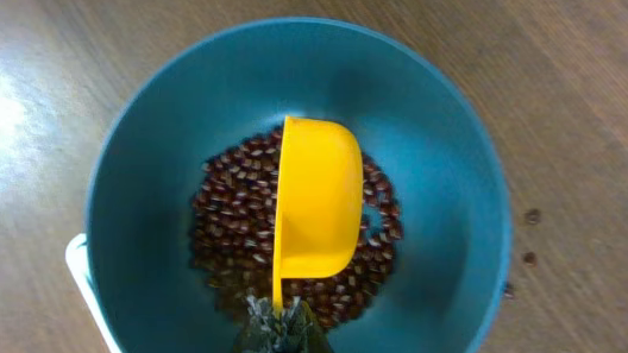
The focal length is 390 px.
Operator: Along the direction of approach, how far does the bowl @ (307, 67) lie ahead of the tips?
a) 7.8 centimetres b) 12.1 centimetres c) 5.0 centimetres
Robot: b)
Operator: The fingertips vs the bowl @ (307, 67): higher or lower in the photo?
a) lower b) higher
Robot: a)
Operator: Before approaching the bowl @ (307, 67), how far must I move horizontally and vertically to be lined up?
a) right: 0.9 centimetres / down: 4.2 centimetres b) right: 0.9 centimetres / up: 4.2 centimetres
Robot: b)
